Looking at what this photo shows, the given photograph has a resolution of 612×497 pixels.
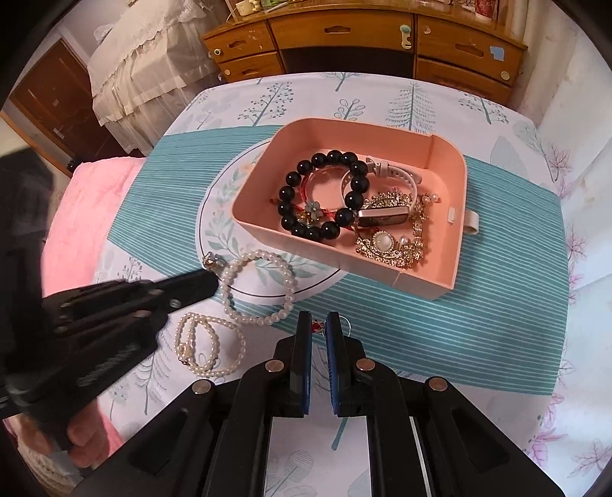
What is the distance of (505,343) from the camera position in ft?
0.476

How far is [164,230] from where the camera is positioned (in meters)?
0.261

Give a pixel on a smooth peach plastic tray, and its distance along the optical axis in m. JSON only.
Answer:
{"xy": [443, 275], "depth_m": 0.154}

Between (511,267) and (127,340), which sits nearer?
(127,340)

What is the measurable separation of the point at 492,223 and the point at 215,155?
0.348 meters

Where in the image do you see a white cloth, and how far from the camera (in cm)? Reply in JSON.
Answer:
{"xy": [382, 95], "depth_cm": 25.9}

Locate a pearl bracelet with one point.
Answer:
[260, 287]

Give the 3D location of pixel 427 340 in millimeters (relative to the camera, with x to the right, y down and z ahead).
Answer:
(88, 61, 164)

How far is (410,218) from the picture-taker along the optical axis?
19.1 cm

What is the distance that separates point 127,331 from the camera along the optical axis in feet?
0.224

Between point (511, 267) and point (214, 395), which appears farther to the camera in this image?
point (511, 267)

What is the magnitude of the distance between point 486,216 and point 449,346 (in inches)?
5.10

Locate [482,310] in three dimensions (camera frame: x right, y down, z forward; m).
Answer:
(0.141, 0.040, 0.160)

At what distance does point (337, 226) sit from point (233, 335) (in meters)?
0.133

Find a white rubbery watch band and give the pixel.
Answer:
(397,174)

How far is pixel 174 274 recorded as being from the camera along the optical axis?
23.4 centimetres

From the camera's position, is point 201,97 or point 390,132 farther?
point 201,97

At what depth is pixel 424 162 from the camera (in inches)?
7.86

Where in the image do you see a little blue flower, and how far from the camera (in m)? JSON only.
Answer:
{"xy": [314, 208], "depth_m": 0.199}

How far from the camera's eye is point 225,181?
10.22 inches

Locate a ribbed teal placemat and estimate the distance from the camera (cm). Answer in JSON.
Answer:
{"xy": [477, 306], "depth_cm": 16.2}

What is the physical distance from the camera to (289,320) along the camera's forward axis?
19.2cm

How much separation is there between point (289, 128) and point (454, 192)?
168 millimetres
